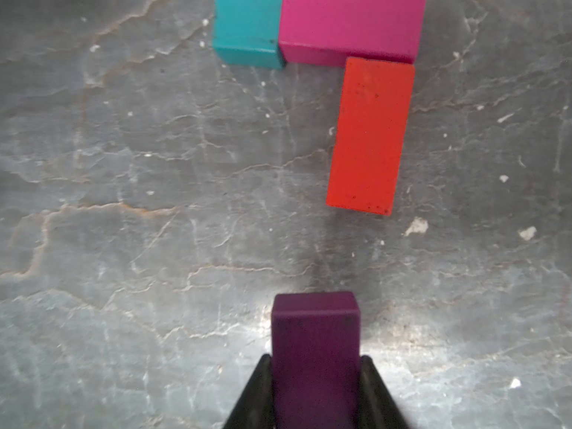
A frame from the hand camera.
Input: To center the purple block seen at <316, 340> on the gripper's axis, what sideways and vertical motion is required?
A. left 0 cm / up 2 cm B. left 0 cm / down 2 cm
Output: A. left 0 cm / up 2 cm
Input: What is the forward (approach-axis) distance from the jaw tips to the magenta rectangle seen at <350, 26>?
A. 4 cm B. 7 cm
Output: B. 7 cm
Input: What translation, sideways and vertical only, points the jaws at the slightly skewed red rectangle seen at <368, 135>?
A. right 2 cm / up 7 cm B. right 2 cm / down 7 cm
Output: A. right 2 cm / up 7 cm
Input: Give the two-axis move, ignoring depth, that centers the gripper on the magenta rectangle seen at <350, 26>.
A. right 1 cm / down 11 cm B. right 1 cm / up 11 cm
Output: B. right 1 cm / up 11 cm
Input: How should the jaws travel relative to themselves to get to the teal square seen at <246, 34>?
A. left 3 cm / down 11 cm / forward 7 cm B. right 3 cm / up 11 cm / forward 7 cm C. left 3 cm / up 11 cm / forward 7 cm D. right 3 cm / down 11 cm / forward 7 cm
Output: C. left 3 cm / up 11 cm / forward 7 cm
